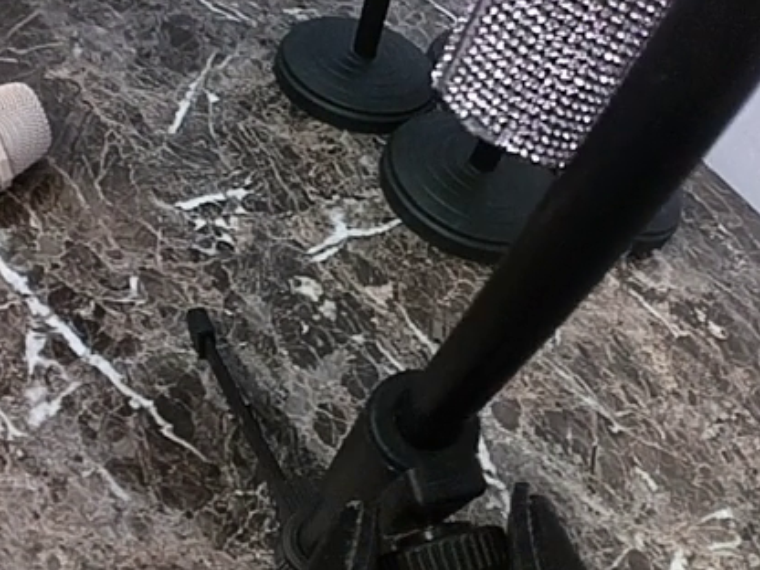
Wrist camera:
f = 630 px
- How far is the knurled knob at pixel [443, 563] from my fingertips? Roughly is fine. Tell me briefly.
- From the end effector fingertips to the knurled knob at pixel [443, 563] it is 2 centimetres.
- Straight-line distance, gripper fingertips to the pole at pixel [603, 205]? Roughly is fine. Tell me briefly.
- Right now, the pole at pixel [603, 205] is 7 centimetres from the gripper tips.
